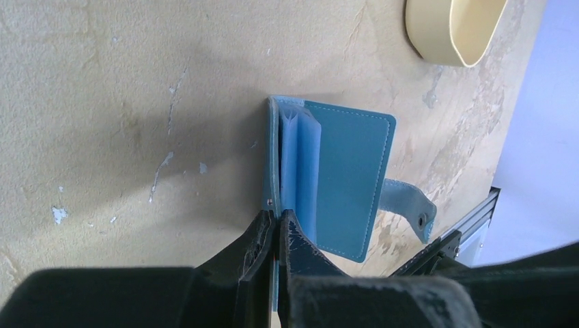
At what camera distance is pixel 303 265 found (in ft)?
0.257

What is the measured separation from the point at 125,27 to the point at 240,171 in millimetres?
99

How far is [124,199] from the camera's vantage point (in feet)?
0.496

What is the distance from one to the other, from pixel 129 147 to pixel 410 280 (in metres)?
0.149

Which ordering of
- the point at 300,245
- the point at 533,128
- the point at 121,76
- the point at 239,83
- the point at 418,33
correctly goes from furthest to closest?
the point at 533,128, the point at 418,33, the point at 239,83, the point at 121,76, the point at 300,245

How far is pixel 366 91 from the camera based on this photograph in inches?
9.95

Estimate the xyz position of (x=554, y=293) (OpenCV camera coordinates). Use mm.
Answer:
(127, 61, 141)

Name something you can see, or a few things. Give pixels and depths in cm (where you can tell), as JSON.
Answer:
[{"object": "card holder", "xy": [341, 178], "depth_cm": 18.3}, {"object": "beige tray", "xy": [450, 26]}]

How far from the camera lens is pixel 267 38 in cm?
17.6

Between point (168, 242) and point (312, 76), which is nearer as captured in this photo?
point (168, 242)

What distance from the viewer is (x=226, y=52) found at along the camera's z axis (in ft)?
0.532

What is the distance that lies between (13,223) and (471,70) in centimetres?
45.8

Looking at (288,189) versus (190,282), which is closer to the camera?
(190,282)

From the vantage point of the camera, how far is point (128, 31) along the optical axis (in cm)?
13.0

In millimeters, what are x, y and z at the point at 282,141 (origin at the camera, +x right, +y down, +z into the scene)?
(-5, -11, 133)

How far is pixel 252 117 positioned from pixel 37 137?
0.345ft

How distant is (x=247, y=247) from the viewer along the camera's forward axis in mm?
92

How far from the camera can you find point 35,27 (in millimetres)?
111
